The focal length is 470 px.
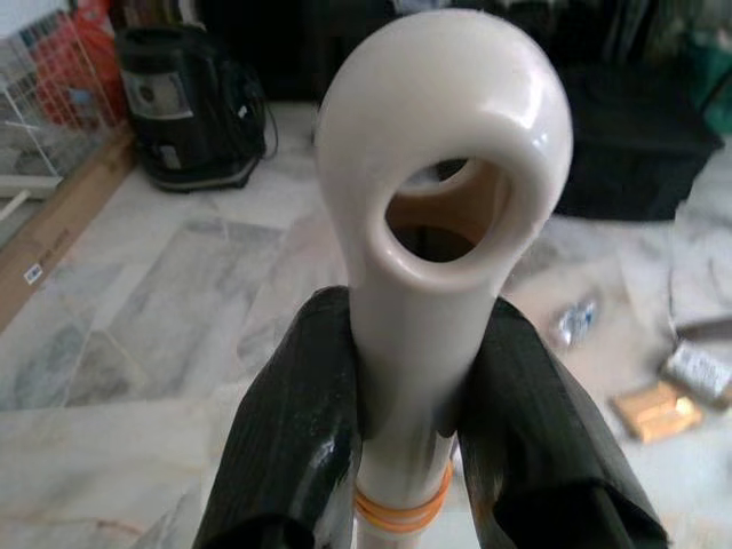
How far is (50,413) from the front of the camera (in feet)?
2.936

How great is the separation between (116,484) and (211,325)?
347 mm

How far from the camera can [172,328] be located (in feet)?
3.360

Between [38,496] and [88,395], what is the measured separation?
0.606ft

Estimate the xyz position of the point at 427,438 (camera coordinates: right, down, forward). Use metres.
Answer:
(0.010, 0.029, 0.081)

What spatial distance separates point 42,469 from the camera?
83.2cm

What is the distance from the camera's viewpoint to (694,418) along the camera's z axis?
2.755 feet

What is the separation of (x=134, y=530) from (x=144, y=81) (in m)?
1.003

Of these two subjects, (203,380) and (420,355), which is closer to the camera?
(420,355)

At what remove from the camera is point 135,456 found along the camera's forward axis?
0.838 meters

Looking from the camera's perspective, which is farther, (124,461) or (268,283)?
(268,283)

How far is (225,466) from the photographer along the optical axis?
0.191 ft

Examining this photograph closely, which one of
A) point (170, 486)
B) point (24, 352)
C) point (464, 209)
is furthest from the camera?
point (24, 352)

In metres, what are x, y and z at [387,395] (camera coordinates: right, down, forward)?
(0.003, 0.019, 0.073)

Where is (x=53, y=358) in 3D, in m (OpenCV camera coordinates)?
(-0.667, 0.183, 0.979)

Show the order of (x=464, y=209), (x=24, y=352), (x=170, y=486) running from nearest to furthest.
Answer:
(x=464, y=209) < (x=170, y=486) < (x=24, y=352)

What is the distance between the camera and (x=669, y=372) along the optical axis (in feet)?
2.951

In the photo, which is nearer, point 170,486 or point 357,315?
point 357,315

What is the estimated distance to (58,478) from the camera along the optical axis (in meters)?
0.823

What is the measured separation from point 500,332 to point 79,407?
104.1cm

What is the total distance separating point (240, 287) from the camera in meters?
1.105

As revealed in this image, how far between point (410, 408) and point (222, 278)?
1.115m

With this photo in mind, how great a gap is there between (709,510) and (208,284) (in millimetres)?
1060
